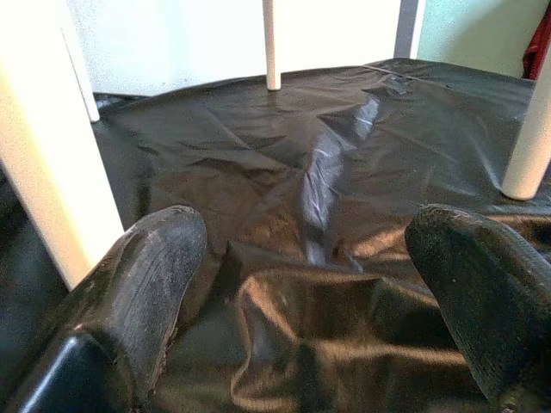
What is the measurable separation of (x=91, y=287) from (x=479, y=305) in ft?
0.246

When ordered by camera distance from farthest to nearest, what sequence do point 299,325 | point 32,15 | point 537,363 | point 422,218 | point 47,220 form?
point 299,325
point 47,220
point 32,15
point 422,218
point 537,363

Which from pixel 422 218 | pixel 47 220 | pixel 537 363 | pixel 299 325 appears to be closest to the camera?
pixel 537 363

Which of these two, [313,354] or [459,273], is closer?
[459,273]

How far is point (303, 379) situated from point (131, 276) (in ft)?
0.419

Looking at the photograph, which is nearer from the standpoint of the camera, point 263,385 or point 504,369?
point 504,369

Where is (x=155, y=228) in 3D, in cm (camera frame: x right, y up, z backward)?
(-2.8, -0.5, -7.8)

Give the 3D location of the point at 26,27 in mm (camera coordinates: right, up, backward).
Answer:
(-84, 59, -115)

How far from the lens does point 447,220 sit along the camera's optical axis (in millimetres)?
83

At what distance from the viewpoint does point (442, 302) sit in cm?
8.5

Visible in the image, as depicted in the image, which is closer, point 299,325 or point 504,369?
point 504,369

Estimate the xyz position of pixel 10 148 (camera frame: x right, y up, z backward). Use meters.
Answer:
(-0.100, 0.022, -0.130)

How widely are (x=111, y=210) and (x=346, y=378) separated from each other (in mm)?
135

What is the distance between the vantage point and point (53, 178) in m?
0.139

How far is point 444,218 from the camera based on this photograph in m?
0.084

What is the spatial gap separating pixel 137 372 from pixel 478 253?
71mm

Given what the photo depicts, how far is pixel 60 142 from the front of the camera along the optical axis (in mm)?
135

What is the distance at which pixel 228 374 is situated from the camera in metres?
0.165

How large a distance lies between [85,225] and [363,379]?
0.144 metres

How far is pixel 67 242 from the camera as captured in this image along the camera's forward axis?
6.00 inches

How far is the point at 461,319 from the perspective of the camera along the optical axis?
0.078 m

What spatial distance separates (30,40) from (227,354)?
0.152m

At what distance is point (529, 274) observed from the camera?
2.41 inches
